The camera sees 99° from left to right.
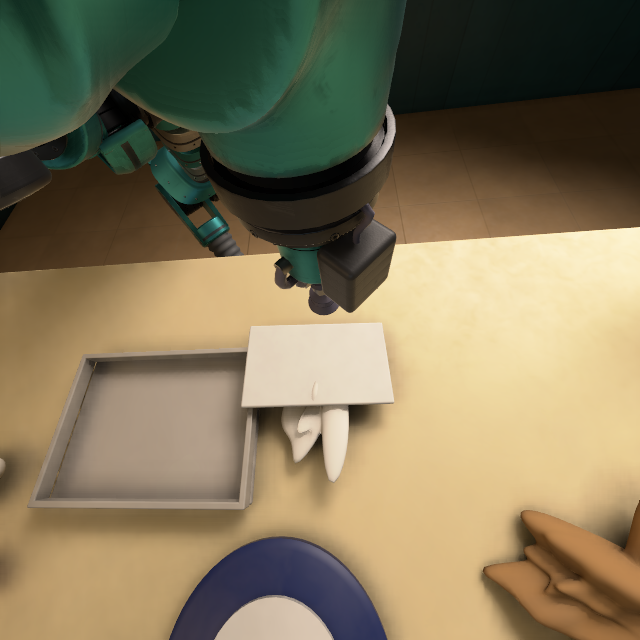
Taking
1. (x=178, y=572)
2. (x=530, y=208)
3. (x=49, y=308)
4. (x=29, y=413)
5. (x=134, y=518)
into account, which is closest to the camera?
(x=178, y=572)

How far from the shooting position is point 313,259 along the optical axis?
0.429ft

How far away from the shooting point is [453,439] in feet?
1.16

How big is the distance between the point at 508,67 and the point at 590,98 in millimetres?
654

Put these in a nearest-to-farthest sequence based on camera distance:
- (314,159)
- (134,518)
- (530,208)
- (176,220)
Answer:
1. (314,159)
2. (134,518)
3. (530,208)
4. (176,220)

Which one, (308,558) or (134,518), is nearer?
(308,558)

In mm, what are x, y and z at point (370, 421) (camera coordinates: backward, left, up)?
(-372, -69, -139)

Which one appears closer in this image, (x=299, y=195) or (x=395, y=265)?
(x=299, y=195)

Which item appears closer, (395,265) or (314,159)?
(314,159)

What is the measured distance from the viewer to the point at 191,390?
16.00 inches

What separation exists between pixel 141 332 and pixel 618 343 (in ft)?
2.40

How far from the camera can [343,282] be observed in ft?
0.39

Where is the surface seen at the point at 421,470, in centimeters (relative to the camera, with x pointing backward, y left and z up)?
(-34.2, -12.8, -19.0)

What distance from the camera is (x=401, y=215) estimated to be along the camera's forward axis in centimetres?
158.2

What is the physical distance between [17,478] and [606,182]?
2.56m

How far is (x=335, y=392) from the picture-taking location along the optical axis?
357 millimetres

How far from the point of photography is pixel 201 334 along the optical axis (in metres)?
0.45

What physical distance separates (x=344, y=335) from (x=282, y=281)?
0.26 metres

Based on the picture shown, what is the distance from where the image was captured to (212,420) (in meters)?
0.39

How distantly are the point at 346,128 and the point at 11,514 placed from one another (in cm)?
60.5

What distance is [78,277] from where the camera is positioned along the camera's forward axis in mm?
532

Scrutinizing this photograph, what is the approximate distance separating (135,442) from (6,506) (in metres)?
0.19

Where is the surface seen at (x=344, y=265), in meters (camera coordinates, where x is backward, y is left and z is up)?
(-0.113, -0.010, 0.023)
